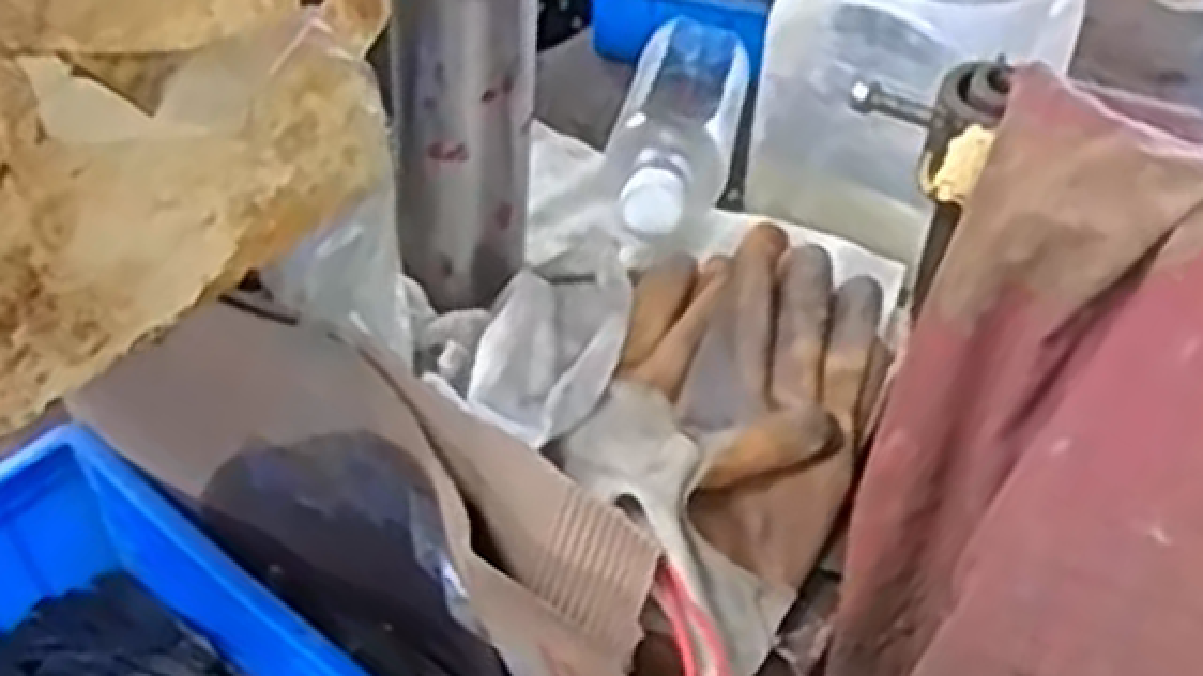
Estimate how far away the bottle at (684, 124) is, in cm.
84.1
